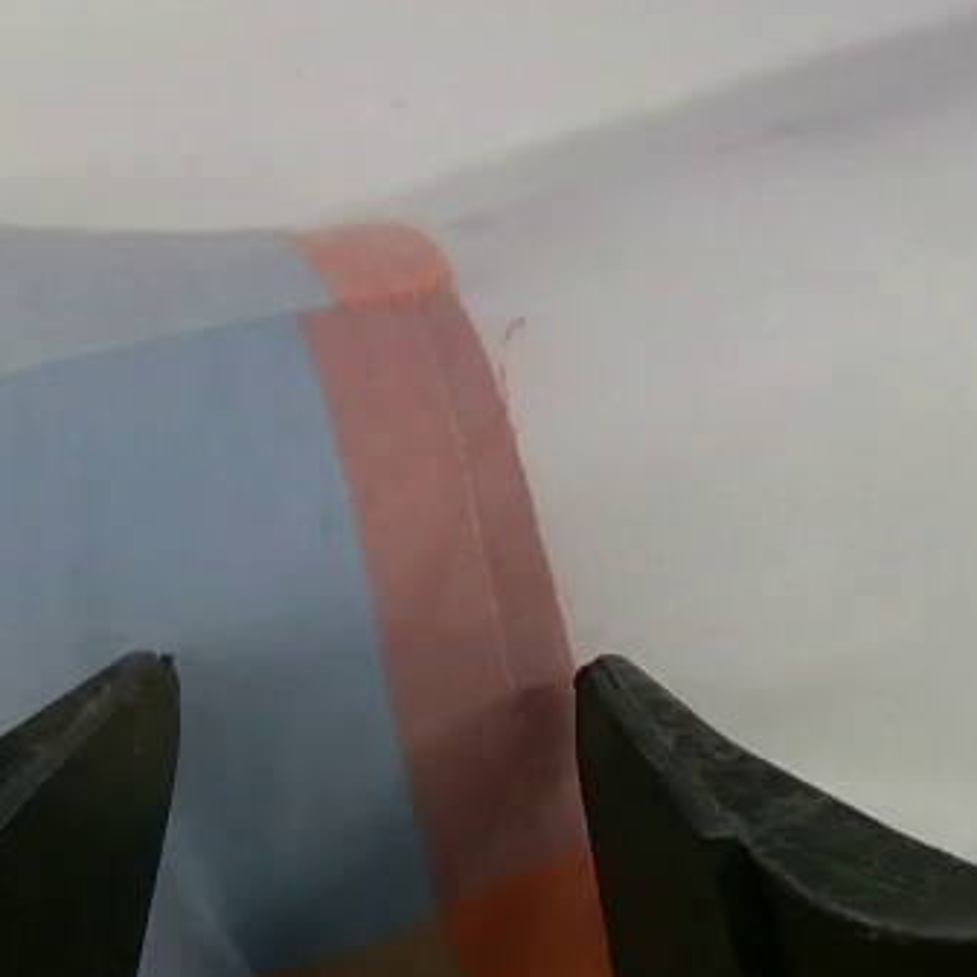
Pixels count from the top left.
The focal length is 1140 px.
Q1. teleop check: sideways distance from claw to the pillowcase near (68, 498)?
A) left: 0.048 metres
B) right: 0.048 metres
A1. A

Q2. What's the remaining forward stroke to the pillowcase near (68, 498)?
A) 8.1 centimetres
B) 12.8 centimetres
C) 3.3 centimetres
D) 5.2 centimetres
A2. C

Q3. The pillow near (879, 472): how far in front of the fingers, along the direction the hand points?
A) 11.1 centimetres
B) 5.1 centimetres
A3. B

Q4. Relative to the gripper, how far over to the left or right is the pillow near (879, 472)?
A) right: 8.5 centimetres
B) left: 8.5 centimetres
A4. A

